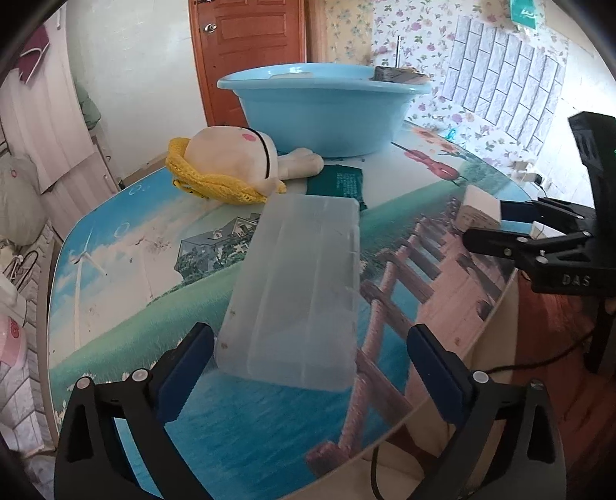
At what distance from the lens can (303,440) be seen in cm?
8.7

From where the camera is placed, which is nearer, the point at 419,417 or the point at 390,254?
the point at 419,417

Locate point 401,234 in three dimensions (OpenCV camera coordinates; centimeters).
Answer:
(6.9, -1.7, 16.7)

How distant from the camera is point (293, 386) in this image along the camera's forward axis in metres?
0.105

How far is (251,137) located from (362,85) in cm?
9.4

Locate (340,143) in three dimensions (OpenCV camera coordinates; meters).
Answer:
(0.032, -0.113, 0.214)

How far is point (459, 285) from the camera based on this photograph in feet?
0.449

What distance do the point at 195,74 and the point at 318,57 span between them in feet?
3.033

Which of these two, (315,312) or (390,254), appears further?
(390,254)

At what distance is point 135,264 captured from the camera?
0.156 m

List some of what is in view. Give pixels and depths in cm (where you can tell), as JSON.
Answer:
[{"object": "plush toy", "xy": [230, 153], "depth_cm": 15.5}, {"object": "clear plastic box", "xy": [300, 292]}]

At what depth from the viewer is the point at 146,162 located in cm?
121.0

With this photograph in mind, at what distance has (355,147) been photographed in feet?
0.732

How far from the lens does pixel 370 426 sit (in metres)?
0.090

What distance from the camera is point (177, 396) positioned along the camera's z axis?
6.6cm

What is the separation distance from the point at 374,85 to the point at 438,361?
0.186 m

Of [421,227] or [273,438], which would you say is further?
[421,227]

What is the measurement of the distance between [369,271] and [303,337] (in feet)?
0.194
